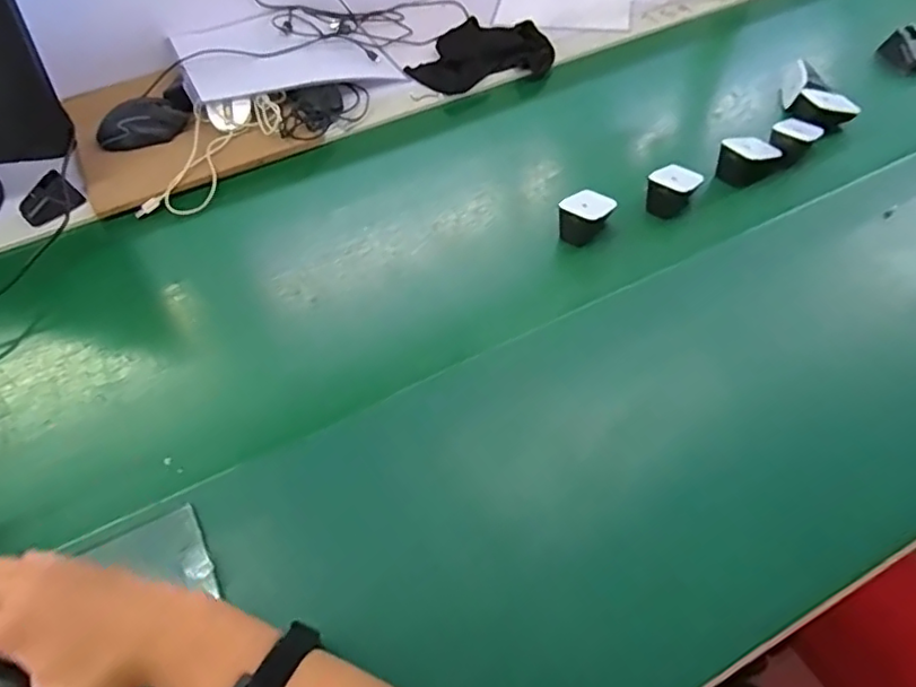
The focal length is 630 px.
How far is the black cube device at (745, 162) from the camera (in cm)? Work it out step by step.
Edge pixels: (717, 159), (782, 159)
Real size ≈ 7.5 cm
Apparent size = 782 − 717 = 65 px
Distance from the camera = focal length × real size ÷ apparent size = 630 × 7.5 ÷ 65 = 72.7 cm
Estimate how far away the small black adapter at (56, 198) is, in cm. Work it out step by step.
Edge pixels: (70, 182), (28, 224)
Real size ≈ 7.1 cm
Apparent size = √((70 − 28)² + (224 − 182)²) = 59 px
Distance from the camera = focal length × real size ÷ apparent size = 630 × 7.1 ÷ 59 = 75.8 cm
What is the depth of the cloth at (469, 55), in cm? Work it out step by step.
Edge pixels: (403, 70), (550, 42)
Real size ≈ 21.9 cm
Apparent size = √((550 − 403)² + (70 − 42)²) = 150 px
Distance from the camera = focal length × real size ÷ apparent size = 630 × 21.9 ÷ 150 = 92.0 cm
